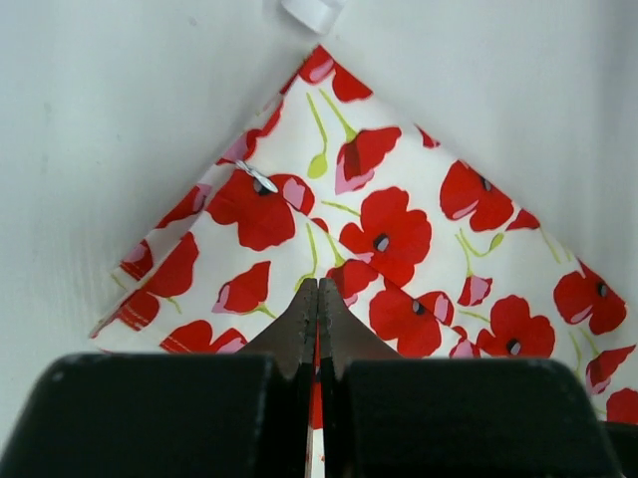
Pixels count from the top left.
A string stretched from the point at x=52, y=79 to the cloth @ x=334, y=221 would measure 0.164 m.
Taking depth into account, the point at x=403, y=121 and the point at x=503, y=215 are 0.091 m apart.
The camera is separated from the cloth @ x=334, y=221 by 0.230 m.
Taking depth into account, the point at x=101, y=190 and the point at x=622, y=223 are 0.359 m apart.
